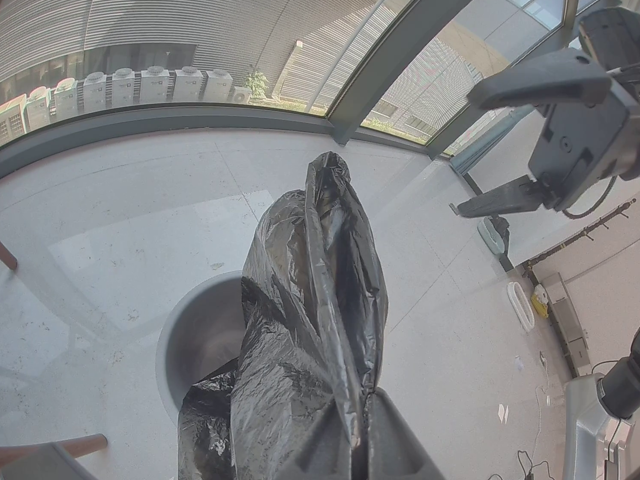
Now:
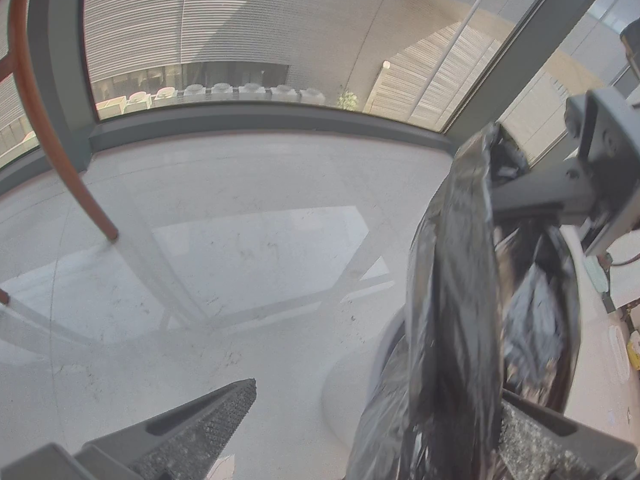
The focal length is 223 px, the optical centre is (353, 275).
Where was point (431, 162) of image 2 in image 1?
[315, 147]
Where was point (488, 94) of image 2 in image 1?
[369, 77]
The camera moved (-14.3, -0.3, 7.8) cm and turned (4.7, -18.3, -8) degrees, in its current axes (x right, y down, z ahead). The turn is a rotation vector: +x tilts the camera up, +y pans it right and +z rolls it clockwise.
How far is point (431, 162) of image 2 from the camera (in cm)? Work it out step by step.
Same point in image 1: (315, 147)
Lens distortion: too large to triangulate
Depth ≈ 86.7 cm
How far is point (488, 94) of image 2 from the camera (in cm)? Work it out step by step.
Same point in image 1: (369, 77)
Lens distortion: too large to triangulate
Depth ≈ 73.6 cm
